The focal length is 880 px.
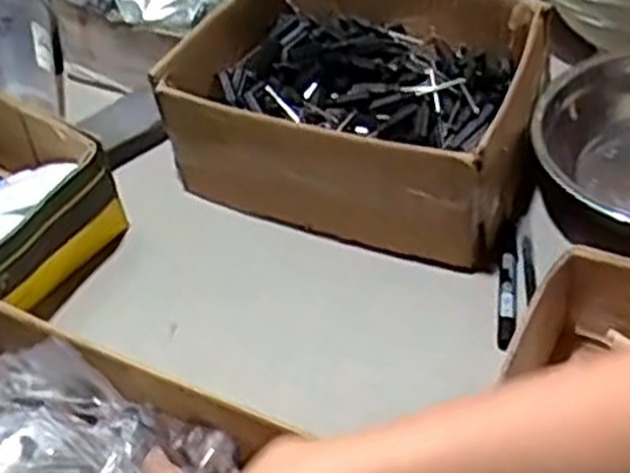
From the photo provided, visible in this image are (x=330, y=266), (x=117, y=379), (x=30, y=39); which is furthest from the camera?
(x=30, y=39)

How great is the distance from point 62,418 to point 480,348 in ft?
1.058

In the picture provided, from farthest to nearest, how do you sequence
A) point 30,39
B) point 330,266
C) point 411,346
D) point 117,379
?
point 30,39 > point 330,266 > point 411,346 > point 117,379

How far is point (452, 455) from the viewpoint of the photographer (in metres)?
0.412

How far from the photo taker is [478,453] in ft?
1.341

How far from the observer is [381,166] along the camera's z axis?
72.0cm

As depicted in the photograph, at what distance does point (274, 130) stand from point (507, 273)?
0.764 ft

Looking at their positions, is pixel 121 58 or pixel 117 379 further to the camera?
pixel 121 58

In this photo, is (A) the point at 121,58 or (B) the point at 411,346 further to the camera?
(A) the point at 121,58

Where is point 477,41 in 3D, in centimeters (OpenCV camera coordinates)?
(17.4, -20.9, 93.0)

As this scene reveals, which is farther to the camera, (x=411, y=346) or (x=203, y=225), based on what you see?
(x=203, y=225)

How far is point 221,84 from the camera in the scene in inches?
35.35

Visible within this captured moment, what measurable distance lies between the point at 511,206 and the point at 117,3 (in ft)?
1.589

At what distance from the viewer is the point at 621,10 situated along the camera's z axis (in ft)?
2.893

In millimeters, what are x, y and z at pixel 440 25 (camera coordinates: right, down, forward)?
(135, -227, 934)

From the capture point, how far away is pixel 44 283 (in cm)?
75.3

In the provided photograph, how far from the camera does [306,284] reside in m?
0.772

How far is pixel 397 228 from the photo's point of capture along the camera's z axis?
0.761 metres

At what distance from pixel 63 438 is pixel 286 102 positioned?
1.354ft

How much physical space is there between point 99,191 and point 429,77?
1.171 feet

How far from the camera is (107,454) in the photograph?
1.968 feet

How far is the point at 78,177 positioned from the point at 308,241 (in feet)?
0.691

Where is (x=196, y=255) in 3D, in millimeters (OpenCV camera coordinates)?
(-108, 18, 807)
